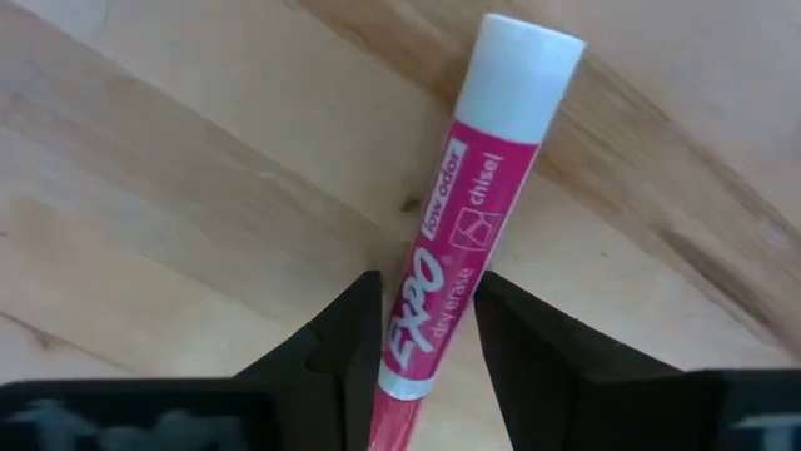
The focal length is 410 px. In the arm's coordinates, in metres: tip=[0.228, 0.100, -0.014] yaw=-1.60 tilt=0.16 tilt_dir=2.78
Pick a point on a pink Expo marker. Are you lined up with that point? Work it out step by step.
Pink Expo marker: at (457, 238)
Where the gripper would land: (436, 291)
Offset right in the picture ≈ 0.002 m
Offset up in the picture ≈ 0.026 m
Picture right, in the arm's axes = (cos(yaw), sin(yaw)) = (cos(-1.60), sin(-1.60)) = (-0.029, -1.000)
Picture up, in the arm's axes = (-sin(yaw), cos(yaw)) = (1.000, -0.029)
Move = offset right · picture right + offset up · picture up = 0.002 · (-0.029, -1.000) + 0.026 · (1.000, -0.029) = (0.026, -0.003) m
Target = tip + move = (0.228, 0.100) + (0.026, -0.003) = (0.254, 0.097) m
Distance to move = √(0.026² + (-0.003)²) = 0.026 m
Lined up (within 0.02 m)? 0.026 ≥ 0.02, so no
